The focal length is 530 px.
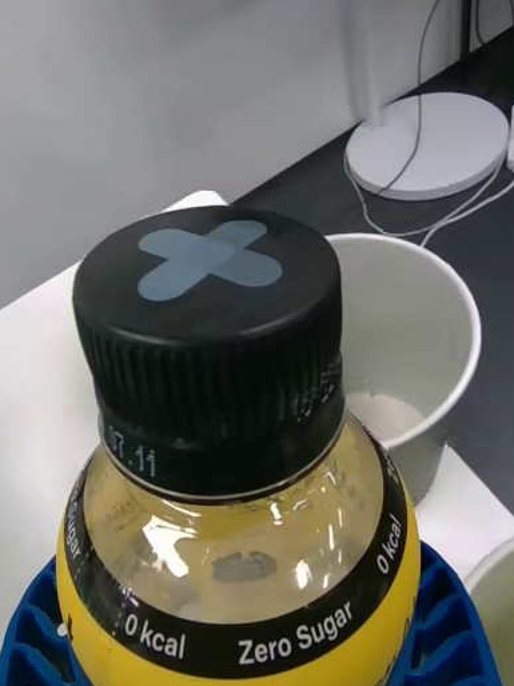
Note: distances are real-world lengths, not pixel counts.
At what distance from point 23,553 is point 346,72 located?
2.022 m

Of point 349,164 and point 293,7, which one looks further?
point 349,164

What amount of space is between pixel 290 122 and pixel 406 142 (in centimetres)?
45.0

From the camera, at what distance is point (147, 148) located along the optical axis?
1806 millimetres

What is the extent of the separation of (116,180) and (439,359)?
1590 mm

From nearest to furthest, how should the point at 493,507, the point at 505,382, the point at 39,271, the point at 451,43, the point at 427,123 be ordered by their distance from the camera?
the point at 493,507, the point at 505,382, the point at 39,271, the point at 427,123, the point at 451,43

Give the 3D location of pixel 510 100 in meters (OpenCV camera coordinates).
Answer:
(0.988, -0.943, 2.081)

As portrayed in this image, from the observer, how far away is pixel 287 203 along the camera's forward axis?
2.089m

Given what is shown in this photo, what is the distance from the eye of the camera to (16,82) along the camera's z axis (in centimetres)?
147.9

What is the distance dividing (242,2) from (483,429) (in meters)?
1.470

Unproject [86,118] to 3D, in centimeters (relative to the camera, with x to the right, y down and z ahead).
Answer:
(-52.8, -69.5, 163.6)

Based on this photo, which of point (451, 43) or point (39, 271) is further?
point (451, 43)

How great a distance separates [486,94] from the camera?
2151mm

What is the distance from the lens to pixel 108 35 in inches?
60.18

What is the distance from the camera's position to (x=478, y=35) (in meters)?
2.262

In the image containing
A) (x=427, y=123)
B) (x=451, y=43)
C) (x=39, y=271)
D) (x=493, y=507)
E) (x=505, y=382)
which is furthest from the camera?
(x=451, y=43)

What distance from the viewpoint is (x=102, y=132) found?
1.687 m

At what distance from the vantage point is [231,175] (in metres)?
2.074

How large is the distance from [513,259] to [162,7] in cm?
128.5

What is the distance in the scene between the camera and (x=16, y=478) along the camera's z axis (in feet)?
2.280

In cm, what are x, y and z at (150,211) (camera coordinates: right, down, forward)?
(-39.8, -48.8, 197.2)

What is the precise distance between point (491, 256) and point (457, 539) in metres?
1.331

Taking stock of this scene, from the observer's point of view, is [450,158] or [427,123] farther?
[427,123]
